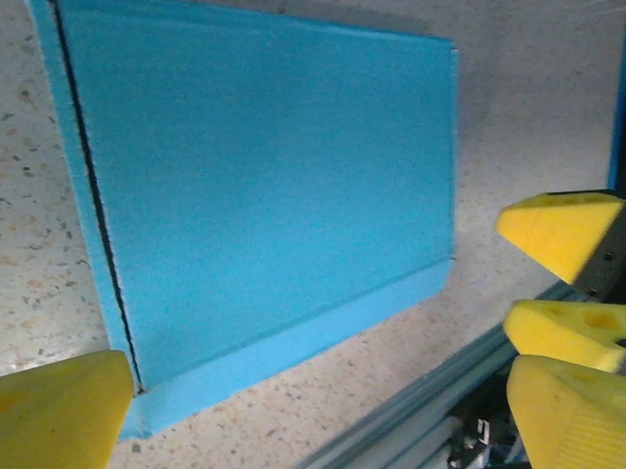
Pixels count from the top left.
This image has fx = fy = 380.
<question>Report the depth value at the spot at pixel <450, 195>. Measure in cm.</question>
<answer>about 23.4 centimeters</answer>
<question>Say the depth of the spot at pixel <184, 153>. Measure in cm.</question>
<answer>about 13.2 centimeters</answer>
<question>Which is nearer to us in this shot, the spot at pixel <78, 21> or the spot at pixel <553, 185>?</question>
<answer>the spot at pixel <78, 21></answer>
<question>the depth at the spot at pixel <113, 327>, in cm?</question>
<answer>about 13.1 centimeters</answer>
